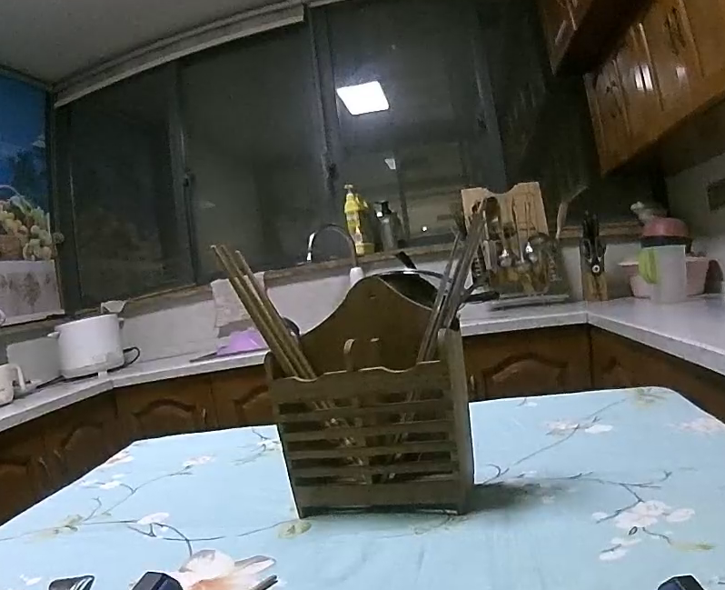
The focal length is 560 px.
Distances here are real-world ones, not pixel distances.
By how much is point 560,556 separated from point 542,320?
1.11 m

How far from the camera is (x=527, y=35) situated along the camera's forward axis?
2.21 meters

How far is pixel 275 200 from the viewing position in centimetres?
231.7

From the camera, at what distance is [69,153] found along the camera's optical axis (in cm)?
233.3

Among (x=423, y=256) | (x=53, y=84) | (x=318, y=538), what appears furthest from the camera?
(x=53, y=84)

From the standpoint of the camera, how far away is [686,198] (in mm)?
1712

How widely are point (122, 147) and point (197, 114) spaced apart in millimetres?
378

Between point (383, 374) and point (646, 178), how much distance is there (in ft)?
6.52

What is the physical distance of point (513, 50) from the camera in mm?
2217

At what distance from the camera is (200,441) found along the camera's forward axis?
725 mm

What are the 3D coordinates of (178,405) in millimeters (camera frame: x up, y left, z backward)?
(-296, 531, -1514)

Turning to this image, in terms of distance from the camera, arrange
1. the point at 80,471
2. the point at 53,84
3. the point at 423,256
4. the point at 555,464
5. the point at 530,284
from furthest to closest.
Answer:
the point at 53,84 > the point at 423,256 > the point at 530,284 > the point at 80,471 > the point at 555,464

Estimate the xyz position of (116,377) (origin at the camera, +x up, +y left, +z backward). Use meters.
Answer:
(-0.223, 0.757, -1.581)

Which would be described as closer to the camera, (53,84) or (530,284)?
(530,284)

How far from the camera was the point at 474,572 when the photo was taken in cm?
28.3

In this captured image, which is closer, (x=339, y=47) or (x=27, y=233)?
(x=27, y=233)

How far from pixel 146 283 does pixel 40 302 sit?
484 millimetres

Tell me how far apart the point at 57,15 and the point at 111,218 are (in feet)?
3.17

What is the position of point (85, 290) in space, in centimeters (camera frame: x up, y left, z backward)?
(7.2, 125.7, -232.5)

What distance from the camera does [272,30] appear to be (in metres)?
2.30

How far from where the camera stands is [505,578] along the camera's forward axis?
270mm

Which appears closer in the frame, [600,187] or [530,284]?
[530,284]

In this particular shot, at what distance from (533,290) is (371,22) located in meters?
1.43
